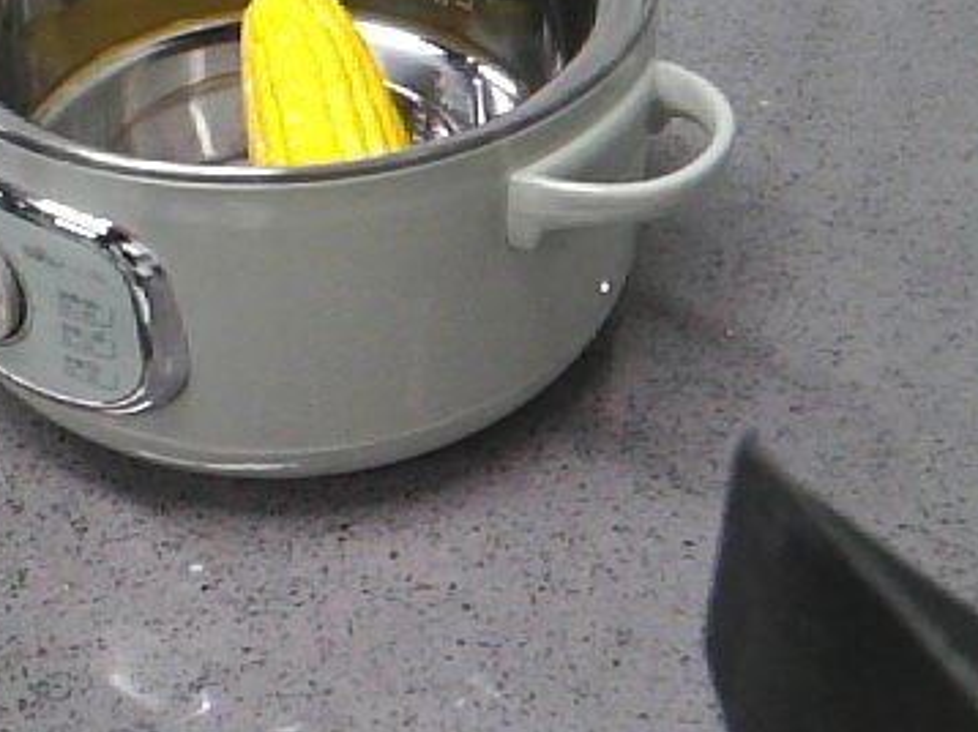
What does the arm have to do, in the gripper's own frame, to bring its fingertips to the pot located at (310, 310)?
You'd move 0.002 m left, 0.075 m down and 0.227 m forward.

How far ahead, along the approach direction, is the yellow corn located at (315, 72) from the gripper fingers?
The yellow corn located at (315, 72): 0.329 m.

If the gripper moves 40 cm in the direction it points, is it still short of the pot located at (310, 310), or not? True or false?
False

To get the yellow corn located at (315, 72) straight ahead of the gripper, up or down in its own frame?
Move down.

